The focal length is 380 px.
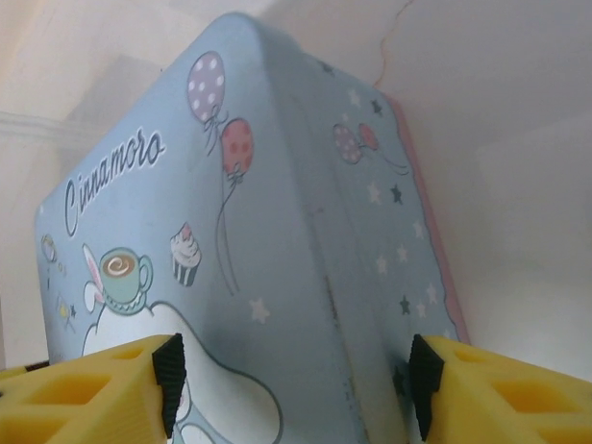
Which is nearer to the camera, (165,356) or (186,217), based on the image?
(165,356)

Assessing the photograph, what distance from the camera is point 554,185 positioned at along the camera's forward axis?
0.111 meters

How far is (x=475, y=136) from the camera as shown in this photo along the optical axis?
0.125 m

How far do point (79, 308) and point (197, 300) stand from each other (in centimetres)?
8.2

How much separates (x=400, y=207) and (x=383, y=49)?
6.8cm

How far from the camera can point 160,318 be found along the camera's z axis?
115 millimetres

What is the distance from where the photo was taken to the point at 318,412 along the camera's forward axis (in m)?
0.079

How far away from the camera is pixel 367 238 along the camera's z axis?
0.097 metres

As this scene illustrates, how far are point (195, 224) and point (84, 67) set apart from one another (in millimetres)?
307

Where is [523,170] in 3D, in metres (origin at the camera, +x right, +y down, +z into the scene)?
(0.070, -0.016, 0.116)

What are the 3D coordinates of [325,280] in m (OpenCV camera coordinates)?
(0.006, 0.012, 0.080)

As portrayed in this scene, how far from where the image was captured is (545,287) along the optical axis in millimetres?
113

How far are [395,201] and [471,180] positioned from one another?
3.1 centimetres

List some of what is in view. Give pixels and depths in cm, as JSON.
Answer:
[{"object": "tin", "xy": [274, 230], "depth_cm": 8.6}]

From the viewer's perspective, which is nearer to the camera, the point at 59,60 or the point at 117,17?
the point at 117,17

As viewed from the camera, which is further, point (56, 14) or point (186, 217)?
point (56, 14)

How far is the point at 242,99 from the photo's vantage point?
0.300ft

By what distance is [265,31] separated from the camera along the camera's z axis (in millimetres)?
92
